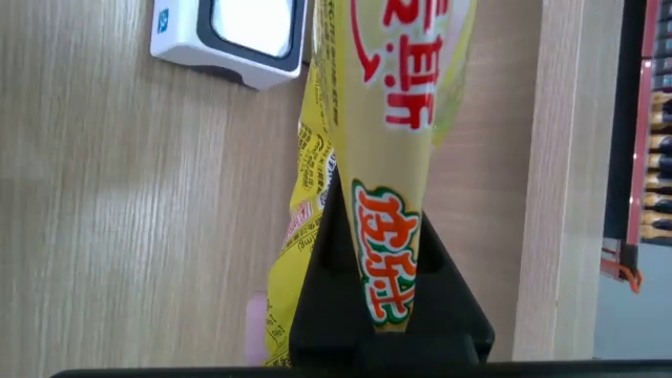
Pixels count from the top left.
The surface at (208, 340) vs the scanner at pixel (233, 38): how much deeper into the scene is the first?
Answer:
6.2 cm
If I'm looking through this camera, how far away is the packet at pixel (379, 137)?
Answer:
5.0 cm
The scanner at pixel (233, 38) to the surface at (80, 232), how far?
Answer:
18.7 cm
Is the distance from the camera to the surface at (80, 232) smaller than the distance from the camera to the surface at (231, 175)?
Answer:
yes
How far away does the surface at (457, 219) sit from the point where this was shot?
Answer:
44.5 cm
